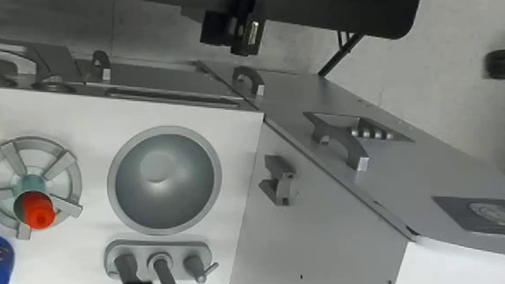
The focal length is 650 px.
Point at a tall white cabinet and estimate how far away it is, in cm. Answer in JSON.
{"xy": [311, 271], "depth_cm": 75.3}
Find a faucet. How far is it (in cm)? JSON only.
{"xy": [167, 282], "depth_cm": 88.8}
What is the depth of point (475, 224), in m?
0.64
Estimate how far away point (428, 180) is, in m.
0.74
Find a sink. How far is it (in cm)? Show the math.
Position in the image: (165, 181)
Edges: (108, 180), (221, 180)
Span in the image = 221 - 108 = 113 px
Actual span ≈ 16.0 cm
Distance = focal length · actual span / span in the image = 650 · 16.0 / 113 = 92.0 cm
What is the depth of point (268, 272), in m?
0.87
